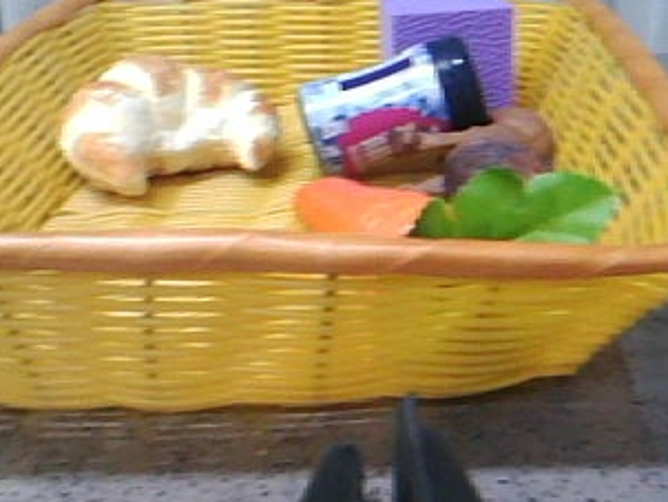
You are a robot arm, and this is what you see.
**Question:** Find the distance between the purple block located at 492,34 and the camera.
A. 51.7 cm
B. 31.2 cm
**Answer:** A

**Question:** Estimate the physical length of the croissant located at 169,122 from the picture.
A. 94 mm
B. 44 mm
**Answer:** A

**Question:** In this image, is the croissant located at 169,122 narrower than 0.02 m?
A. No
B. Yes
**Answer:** A

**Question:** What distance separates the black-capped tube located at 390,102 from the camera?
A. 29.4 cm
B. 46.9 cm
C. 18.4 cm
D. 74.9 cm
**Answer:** B

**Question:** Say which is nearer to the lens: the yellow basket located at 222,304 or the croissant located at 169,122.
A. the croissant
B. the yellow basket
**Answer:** B

